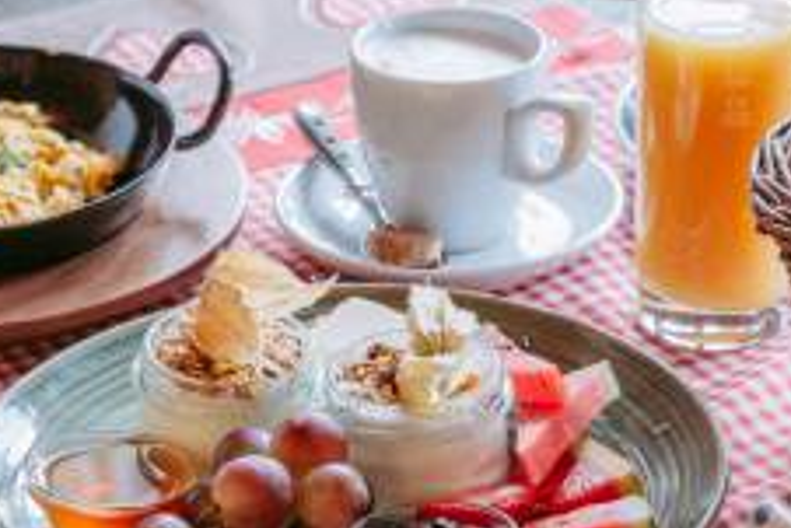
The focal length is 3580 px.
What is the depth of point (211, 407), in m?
1.320
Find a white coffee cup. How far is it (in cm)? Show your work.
Position in the image: (460, 120)
Edges: (411, 12), (509, 225)
Size in the image = √((509 - 411)² + (225 - 12)²) = 234 px
Real size ≈ 9.9 cm
Distance from the camera = focal length · real size / size in the image = 3580 · 9.9 / 234 = 151.5 cm
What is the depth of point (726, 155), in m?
1.431
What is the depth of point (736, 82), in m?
1.420
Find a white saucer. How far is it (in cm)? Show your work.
Position in the image: (488, 267)
Edges: (285, 229), (614, 222)
Size in the image = √((614 - 285)² + (229 - 222)²) = 329 px
Real size ≈ 14.1 cm
Distance from the camera = focal length · real size / size in the image = 3580 · 14.1 / 329 = 153.4 cm
